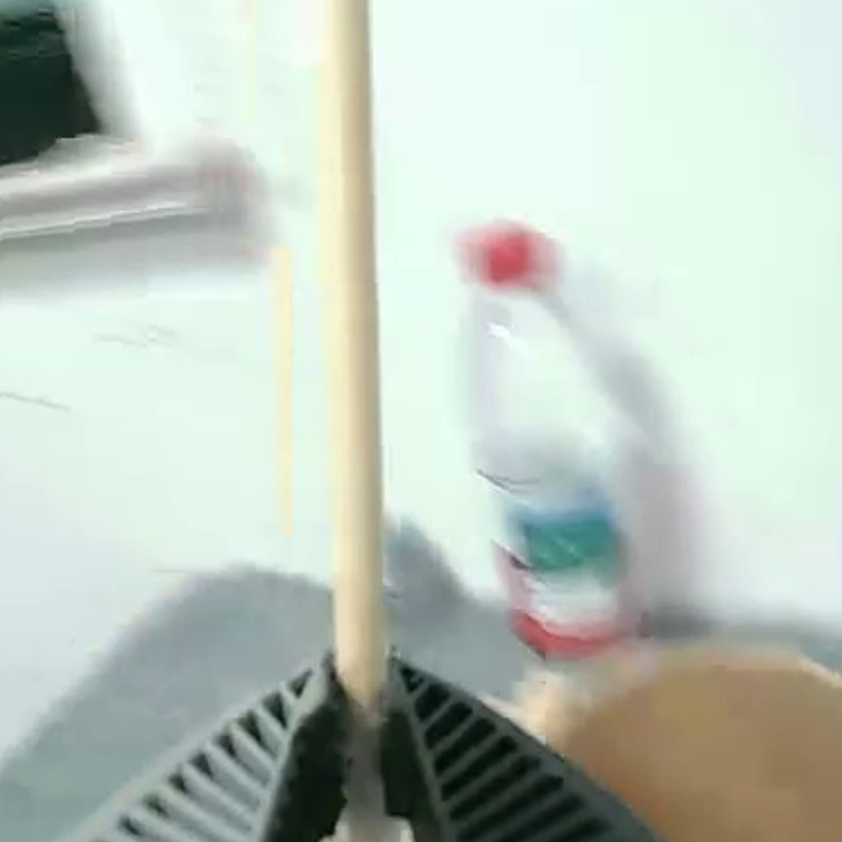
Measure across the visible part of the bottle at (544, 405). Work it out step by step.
Physical size ≈ 19.9 cm
Opposite edges: (531, 229), (565, 660)
Size in the image = √((565 − 531)² + (660 − 229)²) = 432 px
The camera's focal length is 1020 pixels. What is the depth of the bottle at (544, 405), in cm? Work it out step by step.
Depth = focal length × physical size ÷ size in the image = 1020 × 19.9 ÷ 432 = 47.0 cm
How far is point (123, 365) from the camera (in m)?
0.618
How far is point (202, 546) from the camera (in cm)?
67.3
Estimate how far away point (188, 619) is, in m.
0.634
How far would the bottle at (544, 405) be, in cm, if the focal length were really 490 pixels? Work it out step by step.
Depth = focal length × physical size ÷ size in the image = 490 × 19.9 ÷ 432 = 22.6 cm
